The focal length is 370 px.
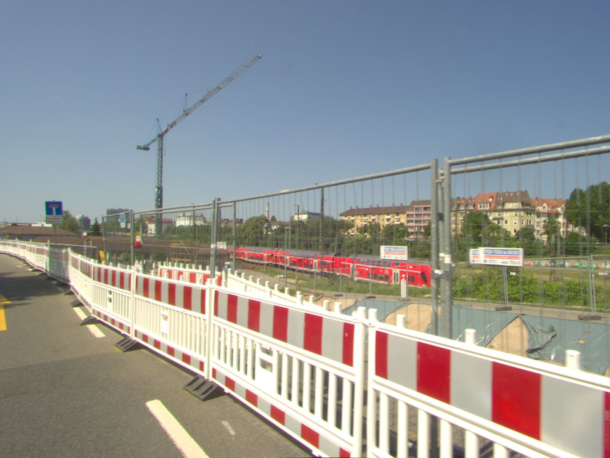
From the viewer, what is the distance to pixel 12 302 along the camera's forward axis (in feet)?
29.7

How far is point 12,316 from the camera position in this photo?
748 centimetres

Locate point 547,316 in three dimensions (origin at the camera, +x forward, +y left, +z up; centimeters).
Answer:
(1251, -840, -293)

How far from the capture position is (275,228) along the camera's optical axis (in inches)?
154

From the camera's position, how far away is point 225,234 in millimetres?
4940

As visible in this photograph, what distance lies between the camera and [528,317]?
12.5 m

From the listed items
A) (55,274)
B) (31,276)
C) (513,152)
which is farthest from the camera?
(31,276)

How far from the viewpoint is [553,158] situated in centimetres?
197

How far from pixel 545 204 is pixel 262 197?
276cm

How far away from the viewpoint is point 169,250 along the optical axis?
6652 cm

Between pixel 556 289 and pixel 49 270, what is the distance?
2211 centimetres

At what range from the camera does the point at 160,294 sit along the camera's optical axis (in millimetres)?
4843

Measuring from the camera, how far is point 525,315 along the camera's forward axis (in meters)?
12.8

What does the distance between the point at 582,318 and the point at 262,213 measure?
12.1 m

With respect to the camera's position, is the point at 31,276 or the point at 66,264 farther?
the point at 31,276

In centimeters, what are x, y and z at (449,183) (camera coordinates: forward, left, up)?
(224, -88, 27)

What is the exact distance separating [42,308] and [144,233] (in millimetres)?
3314

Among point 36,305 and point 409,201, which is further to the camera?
point 36,305

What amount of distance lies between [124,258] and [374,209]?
713cm

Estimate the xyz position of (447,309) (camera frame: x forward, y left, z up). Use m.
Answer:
(16.16, -6.29, -3.42)

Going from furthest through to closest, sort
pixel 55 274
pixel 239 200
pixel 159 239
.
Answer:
pixel 55 274 > pixel 159 239 > pixel 239 200

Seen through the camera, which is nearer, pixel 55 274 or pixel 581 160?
pixel 581 160

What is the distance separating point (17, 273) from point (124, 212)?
1118 centimetres
